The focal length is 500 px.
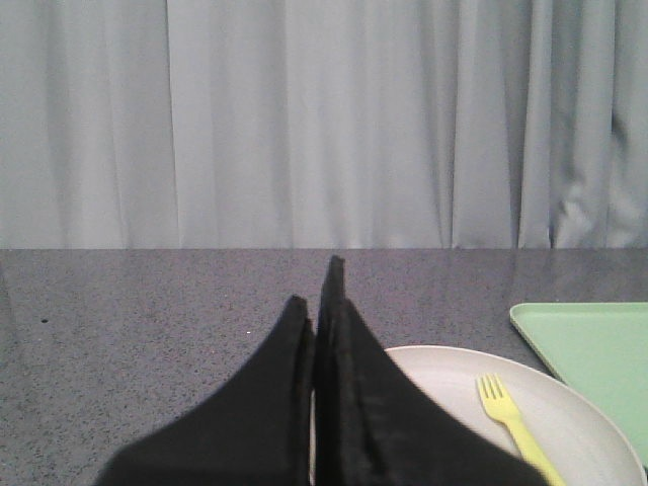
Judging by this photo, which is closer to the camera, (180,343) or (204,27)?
(180,343)

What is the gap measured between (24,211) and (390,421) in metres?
0.854

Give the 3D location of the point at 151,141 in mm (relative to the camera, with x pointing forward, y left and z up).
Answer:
(754, 262, 120)

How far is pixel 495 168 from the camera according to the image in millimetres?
778

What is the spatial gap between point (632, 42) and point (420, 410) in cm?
85.4

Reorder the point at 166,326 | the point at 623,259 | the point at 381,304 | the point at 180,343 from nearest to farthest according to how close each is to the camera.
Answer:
1. the point at 180,343
2. the point at 166,326
3. the point at 381,304
4. the point at 623,259

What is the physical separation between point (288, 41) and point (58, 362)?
512mm

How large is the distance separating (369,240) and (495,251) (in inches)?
8.02

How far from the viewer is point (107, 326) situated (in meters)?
0.552

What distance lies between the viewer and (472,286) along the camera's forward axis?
0.667 m

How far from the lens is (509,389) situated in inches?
16.52

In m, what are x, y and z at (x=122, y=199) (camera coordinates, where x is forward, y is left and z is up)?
(0.777, 0.316, 0.032)

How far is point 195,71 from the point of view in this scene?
73.1 centimetres

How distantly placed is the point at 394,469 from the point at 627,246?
91.4cm

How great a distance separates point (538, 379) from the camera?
1.354 ft

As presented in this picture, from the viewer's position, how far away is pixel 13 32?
715 millimetres

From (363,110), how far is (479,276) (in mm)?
298

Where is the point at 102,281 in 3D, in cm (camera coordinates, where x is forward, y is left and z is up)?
(67.0, 29.8, -8.2)

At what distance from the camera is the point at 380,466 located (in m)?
0.061

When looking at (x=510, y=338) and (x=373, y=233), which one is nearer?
(x=510, y=338)

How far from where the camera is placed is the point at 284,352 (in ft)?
0.301

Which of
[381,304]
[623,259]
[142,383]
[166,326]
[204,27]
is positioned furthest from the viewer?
[623,259]

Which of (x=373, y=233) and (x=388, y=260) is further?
(x=373, y=233)
